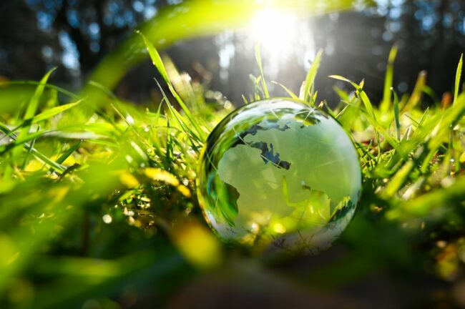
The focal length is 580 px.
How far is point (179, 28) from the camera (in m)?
0.201
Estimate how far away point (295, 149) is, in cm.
20.1
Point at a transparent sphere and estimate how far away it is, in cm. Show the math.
Pixel: (278, 177)
Endpoints: (199, 164), (360, 190)
Apparent size = sqrt((360 - 199)^2 + (190 - 164)^2) = 163 px
Real size ≈ 5.6 cm
Distance = focal length * real size / apparent size = 580 * 5.6 / 163 = 19.9 cm
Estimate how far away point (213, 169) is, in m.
0.204
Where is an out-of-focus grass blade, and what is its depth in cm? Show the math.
Pixel: (167, 79)
Endpoints: (139, 32), (202, 139)
Apparent size = sqrt((202 - 139)^2 + (139 - 32)^2) = 124 px
Real size ≈ 5.2 cm
Distance = focal length * real size / apparent size = 580 * 5.2 / 124 = 24.3 cm
